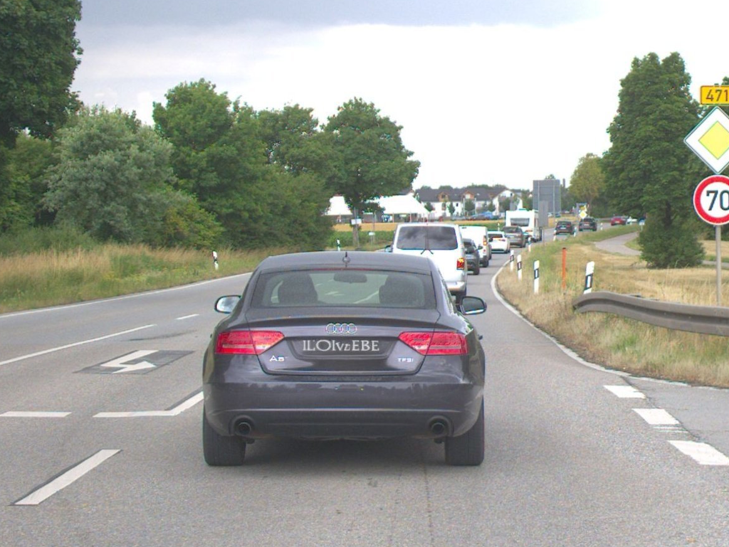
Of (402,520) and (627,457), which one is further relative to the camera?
(627,457)

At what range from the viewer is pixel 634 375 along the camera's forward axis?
2337 cm

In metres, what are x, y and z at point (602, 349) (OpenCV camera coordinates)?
(3.11, 0.98, 27.92)

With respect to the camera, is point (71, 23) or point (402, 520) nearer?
point (402, 520)

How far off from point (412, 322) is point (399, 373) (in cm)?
32

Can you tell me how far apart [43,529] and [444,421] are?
9.12 feet

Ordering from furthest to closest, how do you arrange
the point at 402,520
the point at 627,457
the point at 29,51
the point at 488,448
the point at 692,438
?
the point at 29,51
the point at 692,438
the point at 627,457
the point at 488,448
the point at 402,520

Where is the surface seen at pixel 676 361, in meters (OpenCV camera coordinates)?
(3.39, 0.95, 23.32)

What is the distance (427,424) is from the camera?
1279 centimetres

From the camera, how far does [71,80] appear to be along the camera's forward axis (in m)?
52.3

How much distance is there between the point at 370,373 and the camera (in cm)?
1285

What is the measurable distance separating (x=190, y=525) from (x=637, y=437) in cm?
561

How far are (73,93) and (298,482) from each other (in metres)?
40.0

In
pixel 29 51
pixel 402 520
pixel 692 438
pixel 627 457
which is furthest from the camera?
pixel 29 51

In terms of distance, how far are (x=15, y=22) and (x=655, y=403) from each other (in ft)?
111

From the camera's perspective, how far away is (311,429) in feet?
41.8

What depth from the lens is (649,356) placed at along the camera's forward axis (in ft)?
80.5

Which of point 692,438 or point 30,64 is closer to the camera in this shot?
point 692,438

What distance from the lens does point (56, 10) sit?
51431 mm

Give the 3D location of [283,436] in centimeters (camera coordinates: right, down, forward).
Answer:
(-49, 97, 1290)

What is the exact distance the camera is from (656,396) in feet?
66.0

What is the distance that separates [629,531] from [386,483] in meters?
2.54

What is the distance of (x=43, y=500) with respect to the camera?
40.1ft
